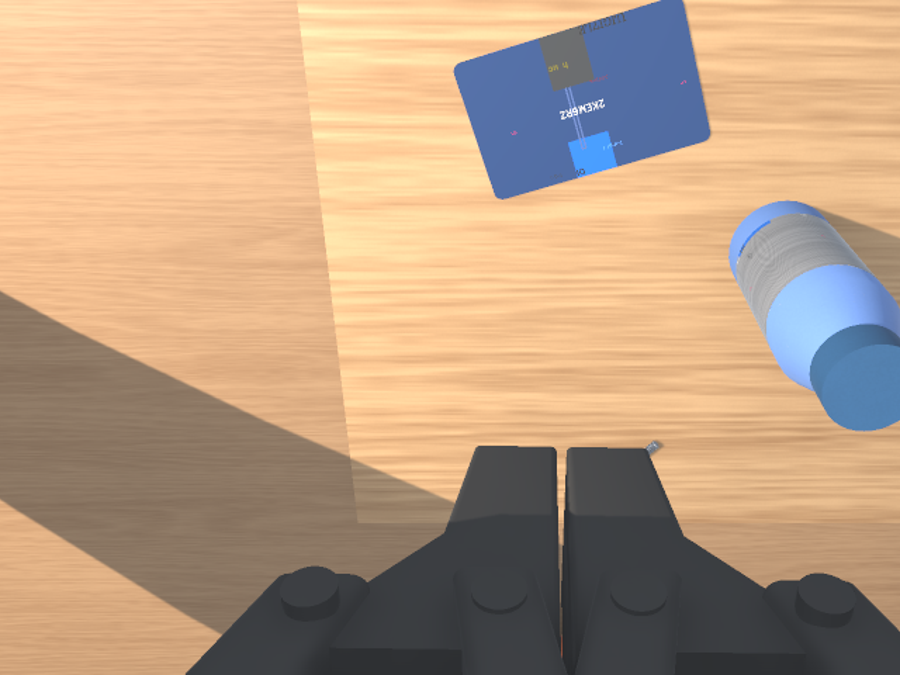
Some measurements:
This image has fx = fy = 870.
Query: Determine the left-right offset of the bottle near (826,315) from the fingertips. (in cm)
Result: Roughly 8.6 centimeters right for the bottle near (826,315).
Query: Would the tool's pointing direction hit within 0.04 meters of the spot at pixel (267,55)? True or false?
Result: false
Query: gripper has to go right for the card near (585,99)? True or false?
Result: true
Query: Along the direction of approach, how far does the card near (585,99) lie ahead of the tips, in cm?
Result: Still 25.1 centimeters.
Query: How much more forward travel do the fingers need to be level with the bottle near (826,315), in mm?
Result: Around 165 millimeters forward.
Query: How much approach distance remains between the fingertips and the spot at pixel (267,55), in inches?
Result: 9.9 inches forward.
